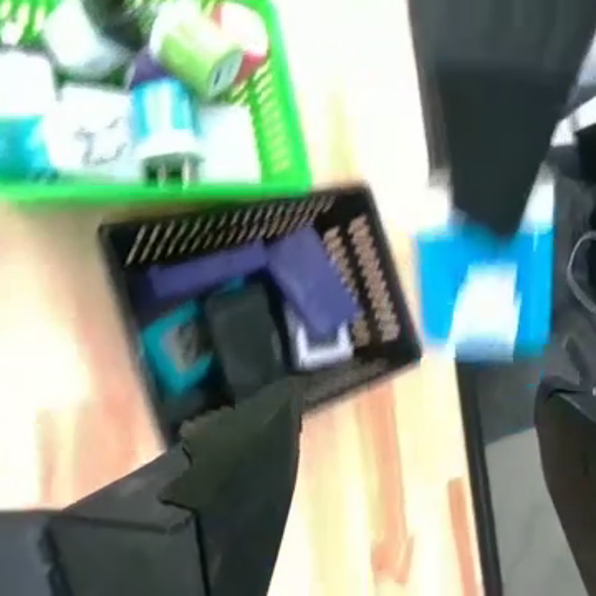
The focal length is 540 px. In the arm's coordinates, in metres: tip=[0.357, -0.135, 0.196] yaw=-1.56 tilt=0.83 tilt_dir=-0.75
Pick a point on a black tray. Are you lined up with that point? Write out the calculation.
Black tray: pixel (386, 318)
Spot straight below the gripper: (148, 411)
Error right in the picture ≈ 0.123 m
Error up in the picture ≈ 0.056 m
Picture right, in the arm's axes = (cos(yaw), sin(yaw)) = (cos(-1.56), sin(-1.56)) = (0.011, -1.000)
Picture up, in the arm's axes = (-sin(yaw), cos(yaw)) = (1.000, 0.011)
Move = error right × picture right + error up × picture up = 0.123 × (0.011, -1.000) + 0.056 × (1.000, 0.011) = (0.057, -0.122) m
Goal = tip + move = (0.357, -0.135) + (0.057, -0.122) = (0.414, -0.257) m
Distance to move = √(0.057² + (-0.122)²) = 0.135 m
Lined up (within 0.02 m)? 0.135 ≥ 0.02, so no
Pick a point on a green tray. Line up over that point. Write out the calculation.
Green tray: pixel (121, 100)
Spot straight below the gripper: (148, 411)
Error right in the picture ≈ -0.034 m
Error up in the picture ≈ 0.150 m
Picture right, in the arm's axes = (cos(yaw), sin(yaw)) = (cos(-1.56), sin(-1.56)) = (0.011, -1.000)
Picture up, in the arm's axes = (-sin(yaw), cos(yaw)) = (1.000, 0.011)
Move = error right × picture right + error up × picture up = -0.034 × (0.011, -1.000) + 0.150 × (1.000, 0.011) = (0.150, 0.036) m
Goal = tip + move = (0.357, -0.135) + (0.150, 0.036) = (0.507, -0.099) m
Distance to move = √(0.150² + 0.036²) = 0.154 m
Lined up before the move (within 0.02 m)? 0.154 ≥ 0.02, so no
